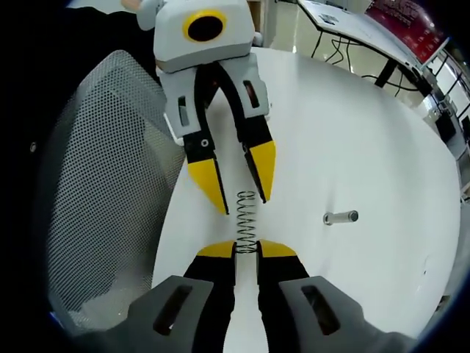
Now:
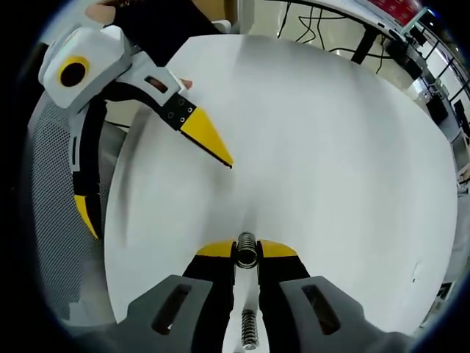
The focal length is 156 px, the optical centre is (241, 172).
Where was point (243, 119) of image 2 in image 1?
[315, 129]
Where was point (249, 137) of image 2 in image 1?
[321, 143]
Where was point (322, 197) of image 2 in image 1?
[367, 191]
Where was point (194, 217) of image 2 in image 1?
[286, 202]
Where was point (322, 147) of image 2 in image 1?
[365, 156]
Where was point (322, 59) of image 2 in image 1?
[358, 86]
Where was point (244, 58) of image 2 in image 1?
[304, 78]
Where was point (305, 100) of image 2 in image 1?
[352, 120]
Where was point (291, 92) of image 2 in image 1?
[342, 112]
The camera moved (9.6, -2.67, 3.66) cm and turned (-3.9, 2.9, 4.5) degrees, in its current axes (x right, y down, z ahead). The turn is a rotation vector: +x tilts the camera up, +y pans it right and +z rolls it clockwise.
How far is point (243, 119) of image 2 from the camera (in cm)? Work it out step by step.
Same point in image 1: (315, 129)
Lens distortion: too large to triangulate
Depth ≈ 18.0 cm
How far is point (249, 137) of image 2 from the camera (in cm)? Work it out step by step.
Same point in image 1: (321, 143)
Lens distortion: too large to triangulate
Depth ≈ 17.4 cm
